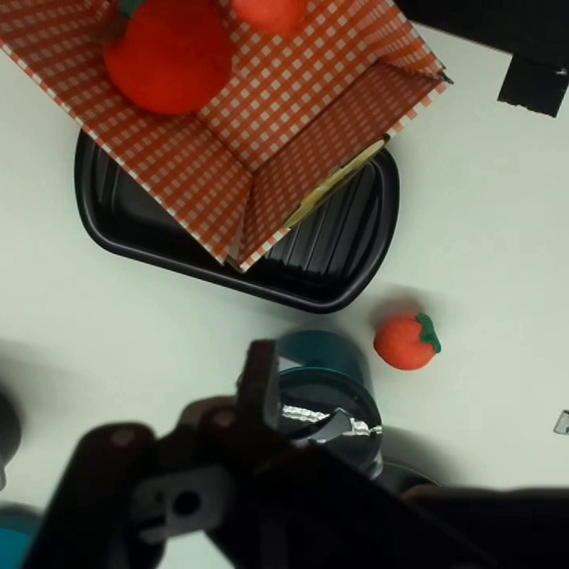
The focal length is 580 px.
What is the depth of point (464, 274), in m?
0.516
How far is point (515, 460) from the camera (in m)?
0.591
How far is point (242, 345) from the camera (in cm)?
54.9
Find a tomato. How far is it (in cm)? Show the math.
Position in the image: (406, 342)
Edge pixels: (376, 352), (435, 332)
Size in the image = sqrt((435 - 376)^2 + (352 - 332)^2) = 62 px
True size: about 5.3 cm
Distance = focal length * true size / size in the image = 580 * 5.3 / 62 = 49.6 cm
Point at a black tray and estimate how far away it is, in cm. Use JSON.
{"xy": [314, 271], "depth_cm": 51.6}
